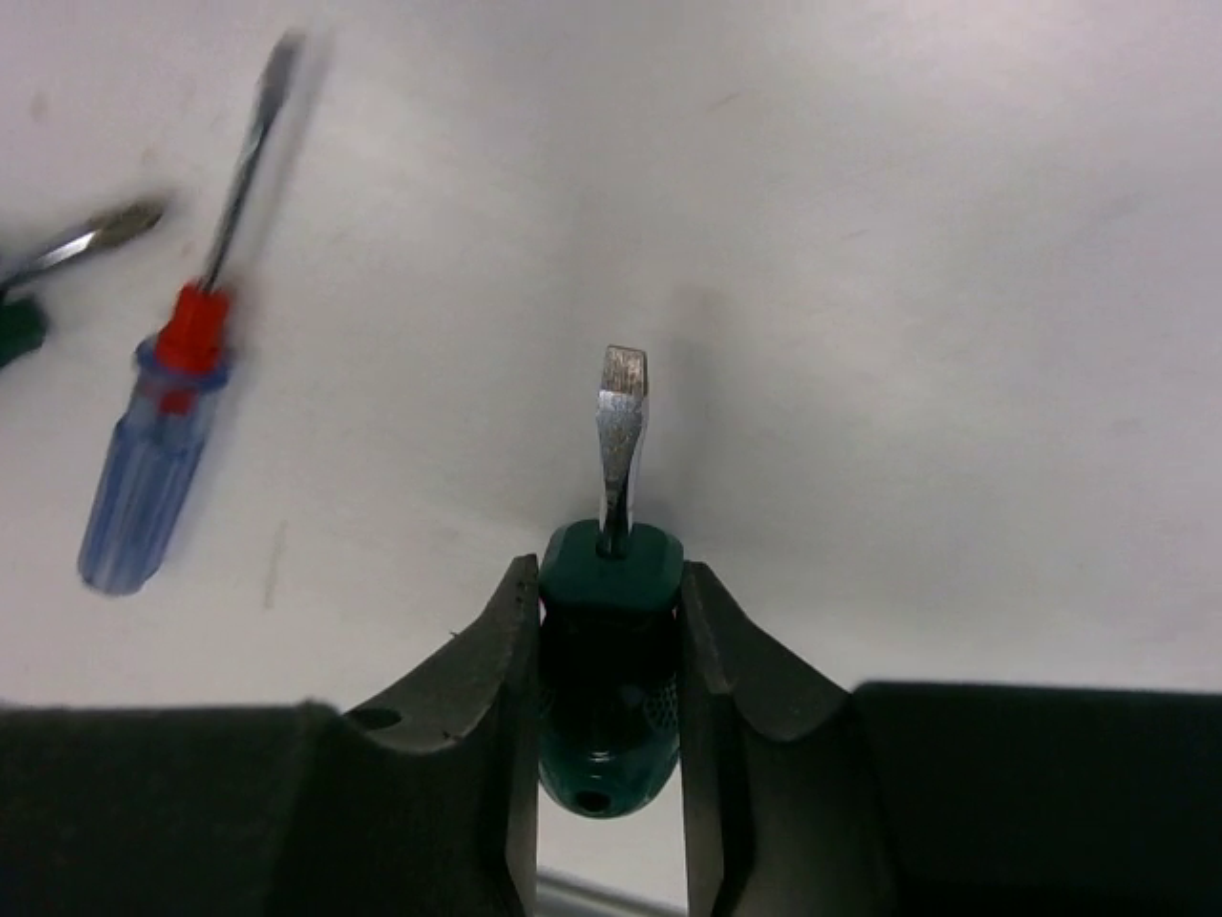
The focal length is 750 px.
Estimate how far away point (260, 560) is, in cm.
17.6
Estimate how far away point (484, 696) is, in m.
0.08
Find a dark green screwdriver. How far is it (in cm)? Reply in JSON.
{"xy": [611, 669], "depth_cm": 12.6}
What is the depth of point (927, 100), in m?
0.12
